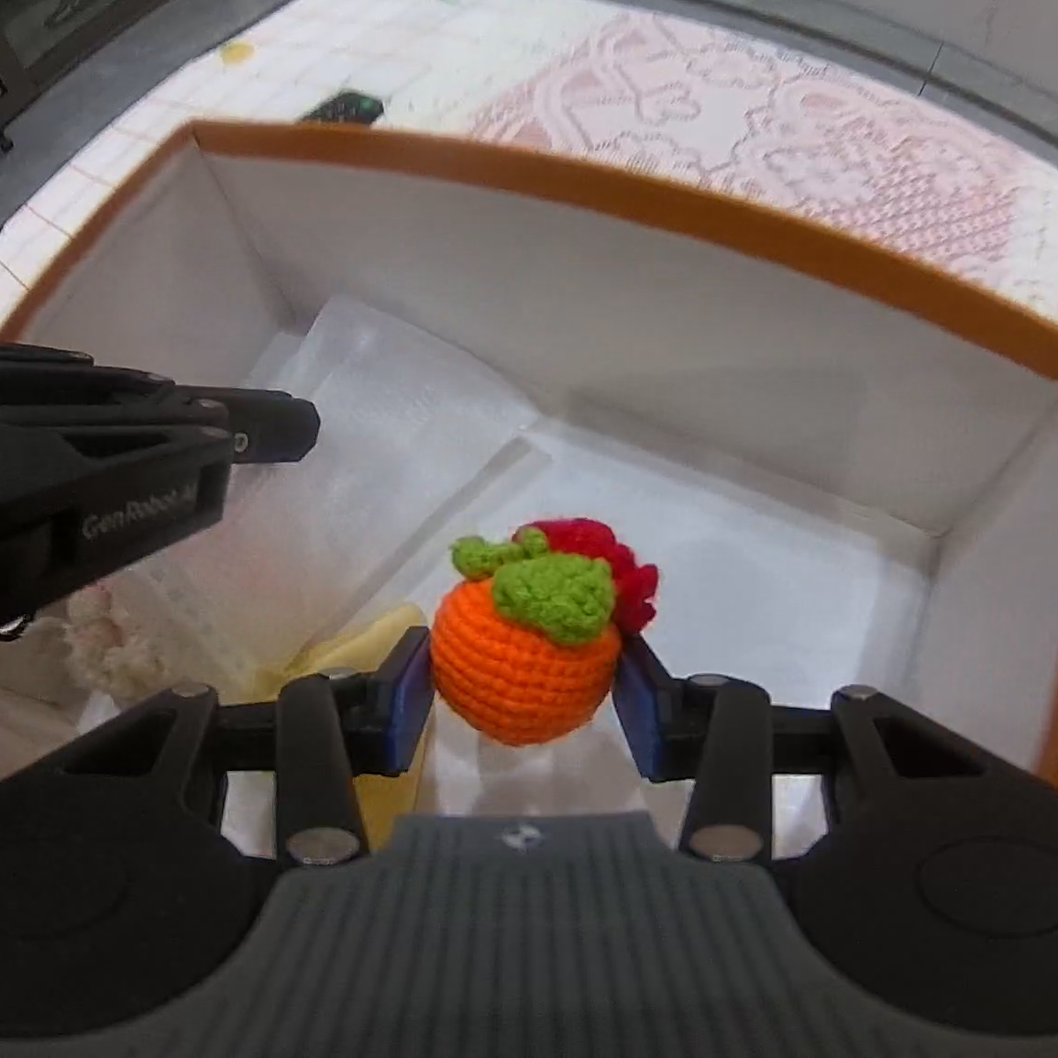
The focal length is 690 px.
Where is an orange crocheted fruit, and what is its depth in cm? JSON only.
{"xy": [519, 688], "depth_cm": 11.5}
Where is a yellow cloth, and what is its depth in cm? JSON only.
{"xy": [356, 650], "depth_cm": 22.5}
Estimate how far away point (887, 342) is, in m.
0.152
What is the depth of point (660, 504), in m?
0.237
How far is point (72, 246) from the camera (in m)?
0.182
